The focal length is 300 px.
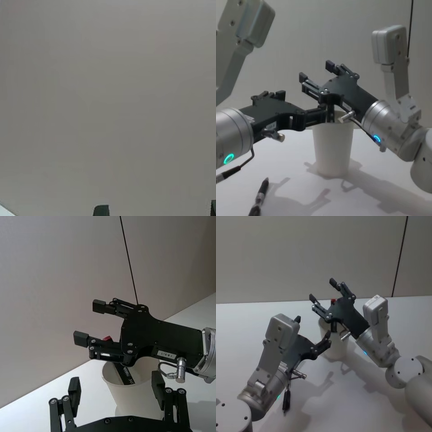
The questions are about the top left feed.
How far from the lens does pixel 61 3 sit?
24.67 inches

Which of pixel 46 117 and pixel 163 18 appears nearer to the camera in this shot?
pixel 163 18

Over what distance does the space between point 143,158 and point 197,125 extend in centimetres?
9.7

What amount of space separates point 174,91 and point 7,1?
51.3 centimetres

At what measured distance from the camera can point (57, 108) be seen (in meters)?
0.58

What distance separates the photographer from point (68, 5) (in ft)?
2.00

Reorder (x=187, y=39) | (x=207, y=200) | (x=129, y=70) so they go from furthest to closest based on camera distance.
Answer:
(x=129, y=70) > (x=187, y=39) > (x=207, y=200)

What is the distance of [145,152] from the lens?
0.44 meters

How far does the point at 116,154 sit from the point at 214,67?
200 mm

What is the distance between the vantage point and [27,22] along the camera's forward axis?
69.1 cm

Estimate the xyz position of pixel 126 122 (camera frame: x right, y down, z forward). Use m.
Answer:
(0.030, 0.024, 0.474)

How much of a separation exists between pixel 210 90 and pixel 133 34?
16.8cm

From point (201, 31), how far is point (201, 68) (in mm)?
53

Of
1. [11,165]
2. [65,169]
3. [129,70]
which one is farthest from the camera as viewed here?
[11,165]

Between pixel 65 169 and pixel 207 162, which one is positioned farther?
pixel 65 169

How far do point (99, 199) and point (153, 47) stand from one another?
25.4 cm

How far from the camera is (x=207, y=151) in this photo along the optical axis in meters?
0.38

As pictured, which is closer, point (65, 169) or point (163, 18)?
point (163, 18)

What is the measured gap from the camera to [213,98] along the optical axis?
0.39 meters

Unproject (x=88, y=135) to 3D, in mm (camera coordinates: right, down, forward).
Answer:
(-32, 48, 522)

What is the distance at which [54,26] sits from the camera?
62.6 centimetres

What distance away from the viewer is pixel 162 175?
420 millimetres

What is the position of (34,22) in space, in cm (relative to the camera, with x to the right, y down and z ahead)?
(-15.3, -17.9, 67.5)
